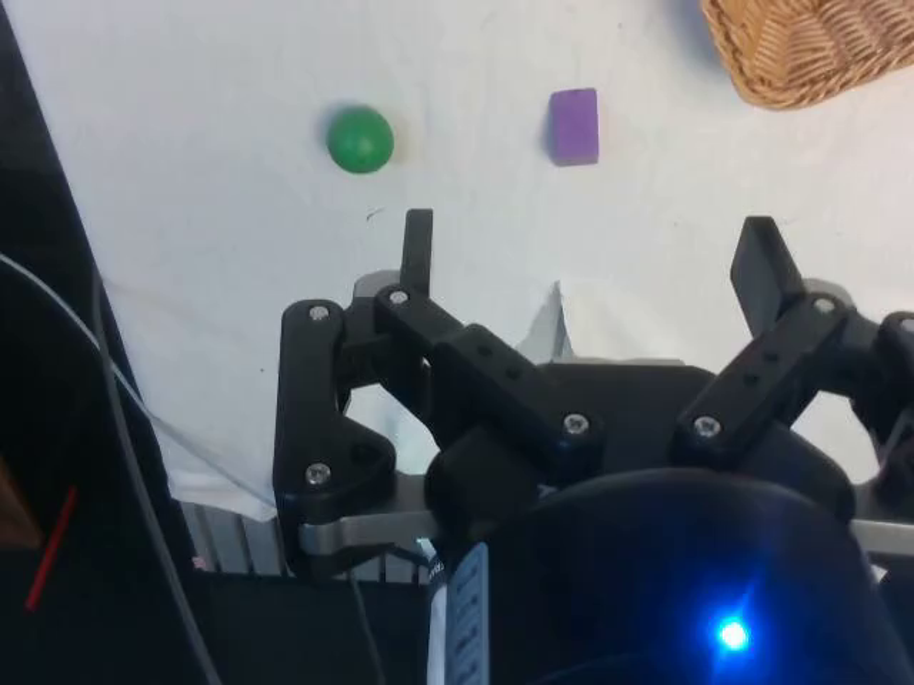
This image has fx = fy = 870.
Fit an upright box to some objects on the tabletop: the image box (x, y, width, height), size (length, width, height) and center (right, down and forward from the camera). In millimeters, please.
green ball: [327, 106, 67, 68], [39, 34, 40], [-62, -136, 574] mm
purple block: [550, 88, 50, 78], [48, 30, 30], [76, -136, 570] mm

